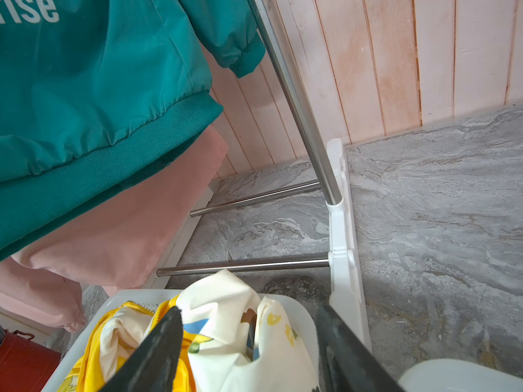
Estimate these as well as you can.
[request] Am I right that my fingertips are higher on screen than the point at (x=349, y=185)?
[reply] no
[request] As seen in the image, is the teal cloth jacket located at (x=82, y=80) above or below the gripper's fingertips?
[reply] above
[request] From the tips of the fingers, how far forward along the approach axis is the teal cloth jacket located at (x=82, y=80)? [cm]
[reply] 21.1
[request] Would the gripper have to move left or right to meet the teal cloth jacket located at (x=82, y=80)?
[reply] left
